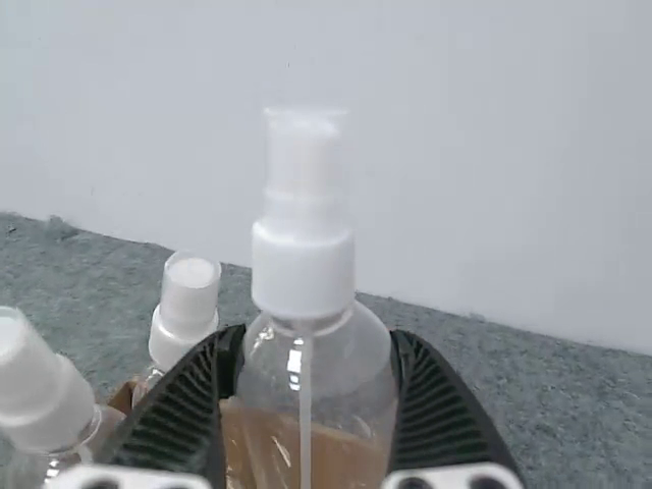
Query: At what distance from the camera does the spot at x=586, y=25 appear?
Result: It's about 25.9 cm away.
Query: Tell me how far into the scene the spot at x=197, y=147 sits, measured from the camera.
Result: The camera is 38.0 cm from the spot at x=197, y=147.
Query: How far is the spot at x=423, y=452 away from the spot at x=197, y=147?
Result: Estimated: 34.6 cm.
